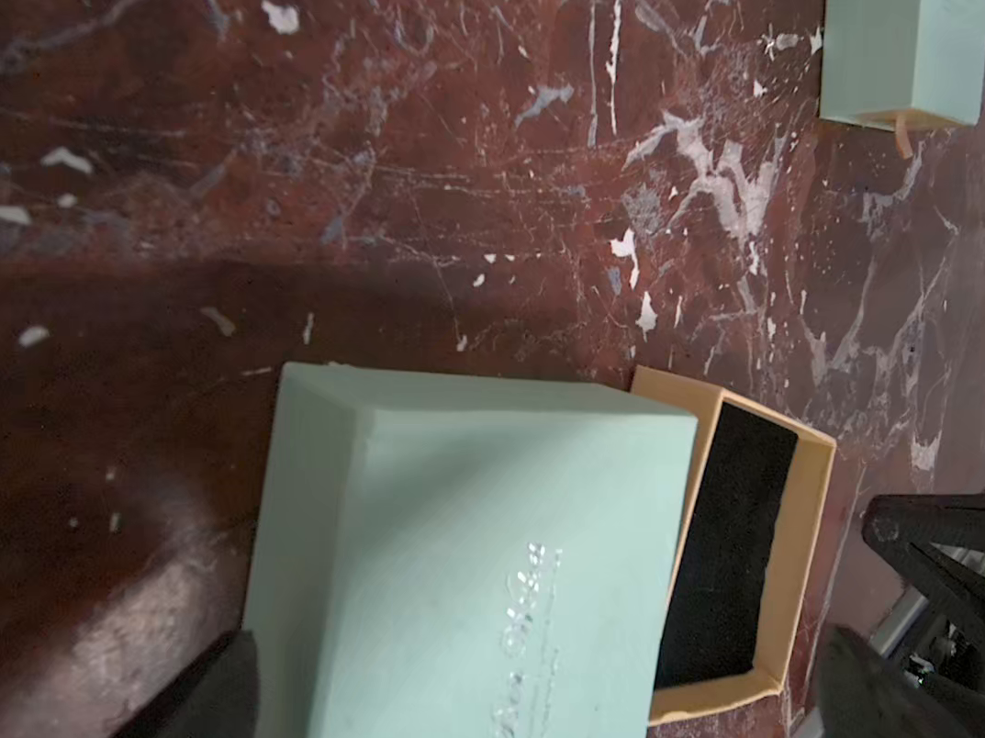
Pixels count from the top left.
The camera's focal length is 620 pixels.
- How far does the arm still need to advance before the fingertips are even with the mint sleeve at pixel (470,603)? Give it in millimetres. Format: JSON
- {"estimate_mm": 15}
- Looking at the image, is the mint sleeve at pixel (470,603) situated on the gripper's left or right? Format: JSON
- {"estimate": "left"}
